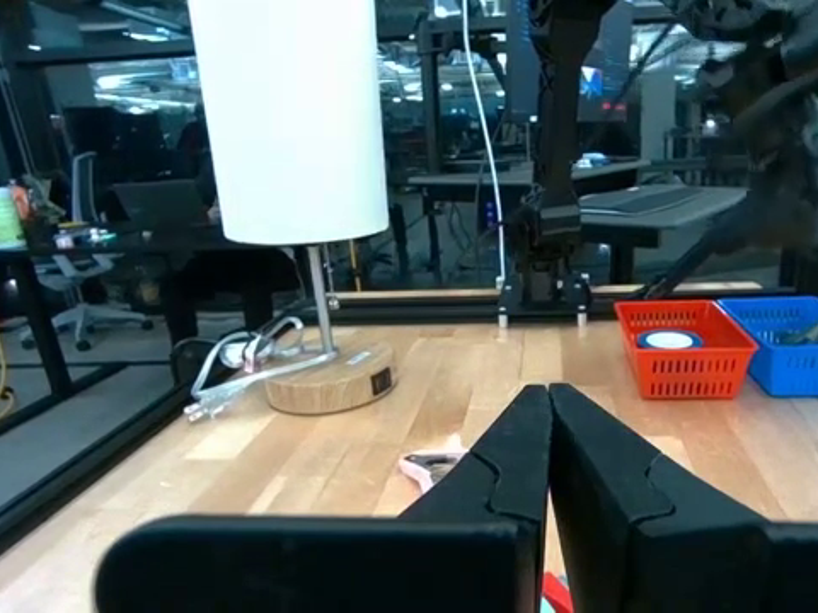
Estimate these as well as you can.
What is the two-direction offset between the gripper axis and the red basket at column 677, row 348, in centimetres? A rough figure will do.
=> right: 16 cm, down: 15 cm
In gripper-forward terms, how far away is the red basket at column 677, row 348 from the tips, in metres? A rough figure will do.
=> 0.38 m
